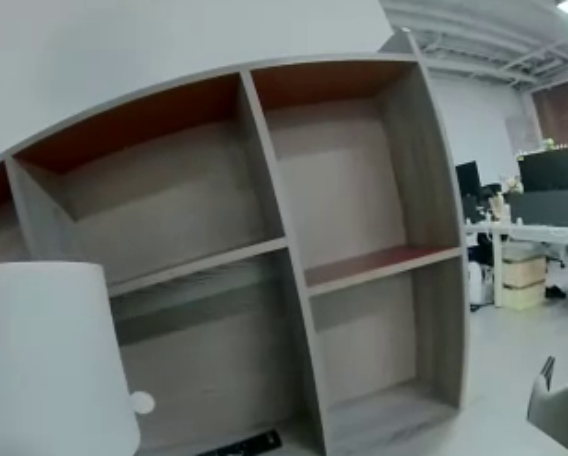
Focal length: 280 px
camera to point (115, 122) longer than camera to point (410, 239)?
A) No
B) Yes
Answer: A)
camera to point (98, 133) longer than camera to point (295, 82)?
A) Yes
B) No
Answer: B)
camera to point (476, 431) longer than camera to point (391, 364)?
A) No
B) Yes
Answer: A)
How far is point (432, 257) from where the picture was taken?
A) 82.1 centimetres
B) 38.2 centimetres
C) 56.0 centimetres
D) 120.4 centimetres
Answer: B)
